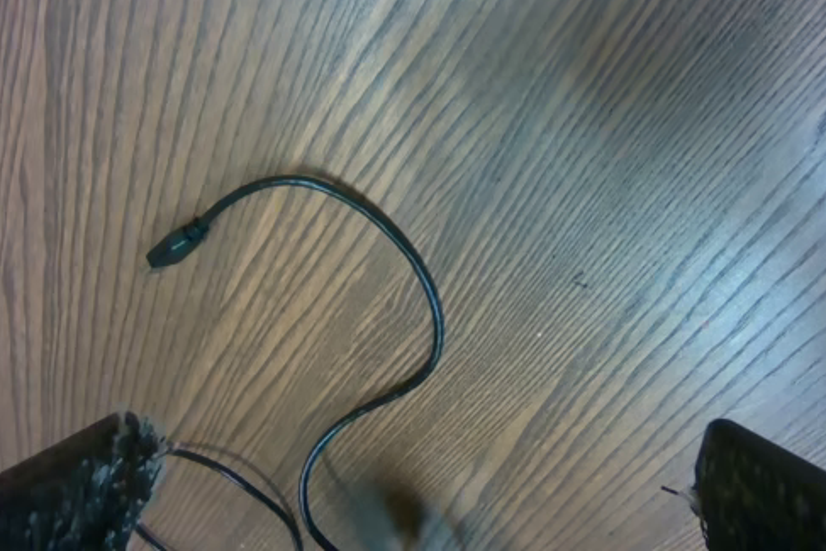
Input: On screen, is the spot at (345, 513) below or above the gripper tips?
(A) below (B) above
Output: A
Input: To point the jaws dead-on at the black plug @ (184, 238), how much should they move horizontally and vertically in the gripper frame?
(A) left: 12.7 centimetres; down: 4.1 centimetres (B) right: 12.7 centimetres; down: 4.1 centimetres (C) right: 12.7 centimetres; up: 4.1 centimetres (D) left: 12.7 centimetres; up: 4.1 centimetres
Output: A
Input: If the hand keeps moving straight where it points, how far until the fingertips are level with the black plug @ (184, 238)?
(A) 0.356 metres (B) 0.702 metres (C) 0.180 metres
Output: C
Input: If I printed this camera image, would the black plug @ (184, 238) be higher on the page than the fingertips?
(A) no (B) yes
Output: B
